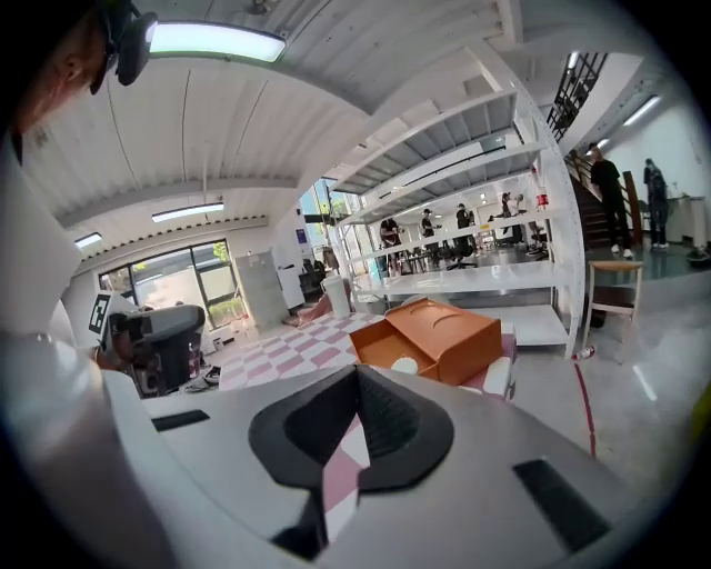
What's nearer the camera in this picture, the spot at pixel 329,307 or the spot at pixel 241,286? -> The spot at pixel 329,307.
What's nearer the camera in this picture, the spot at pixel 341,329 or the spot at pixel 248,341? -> The spot at pixel 341,329.
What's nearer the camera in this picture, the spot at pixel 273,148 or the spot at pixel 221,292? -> The spot at pixel 273,148.
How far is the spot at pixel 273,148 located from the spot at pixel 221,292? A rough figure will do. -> 367 cm.
